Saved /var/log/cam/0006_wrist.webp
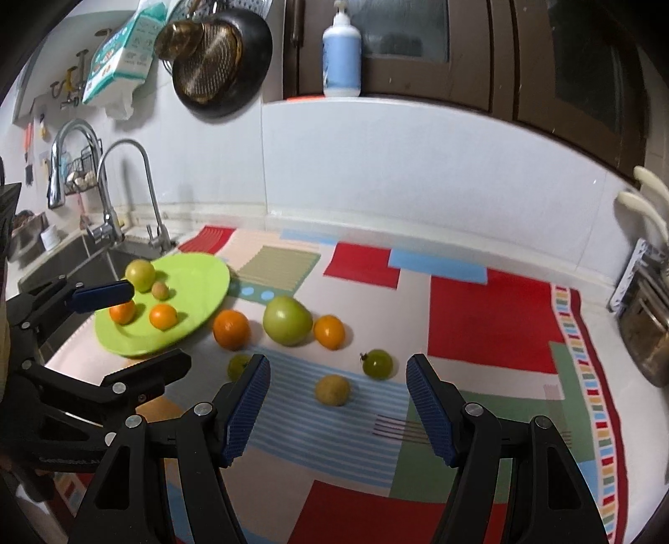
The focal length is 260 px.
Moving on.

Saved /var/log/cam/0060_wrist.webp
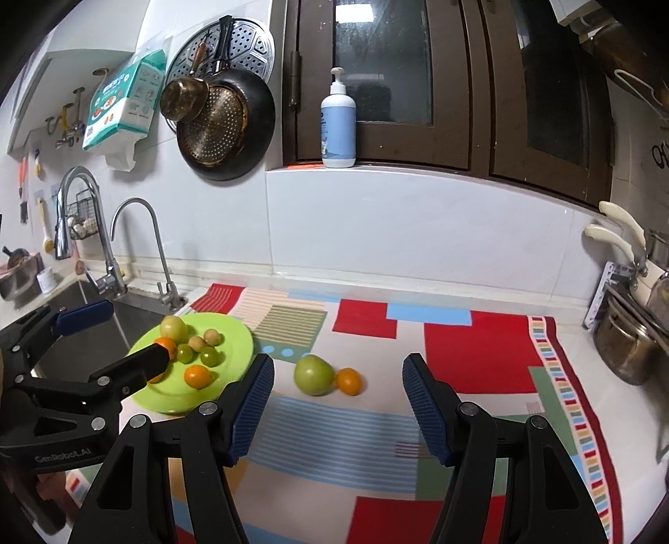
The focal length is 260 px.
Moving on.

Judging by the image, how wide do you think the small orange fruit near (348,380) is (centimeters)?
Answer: A gripper closing on the small orange fruit near (348,380) needs an opening of about 3.7cm.
